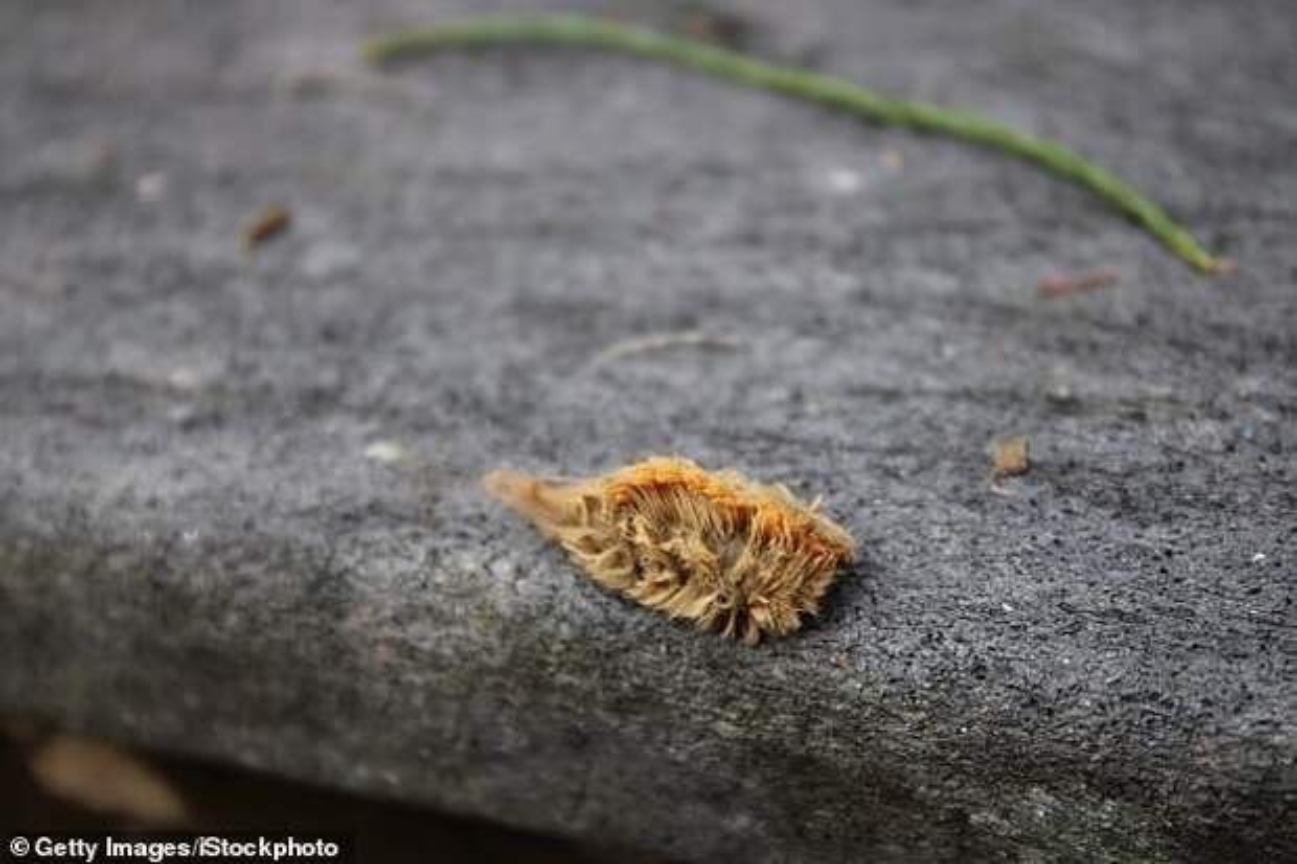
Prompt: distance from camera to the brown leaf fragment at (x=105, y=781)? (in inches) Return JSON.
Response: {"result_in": 7.4}

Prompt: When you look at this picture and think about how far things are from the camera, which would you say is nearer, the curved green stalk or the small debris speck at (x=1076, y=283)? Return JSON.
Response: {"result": "small debris speck"}

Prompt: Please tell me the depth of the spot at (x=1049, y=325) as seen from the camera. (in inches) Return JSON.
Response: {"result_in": 6.9}

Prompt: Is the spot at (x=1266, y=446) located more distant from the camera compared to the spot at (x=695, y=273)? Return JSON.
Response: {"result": false}

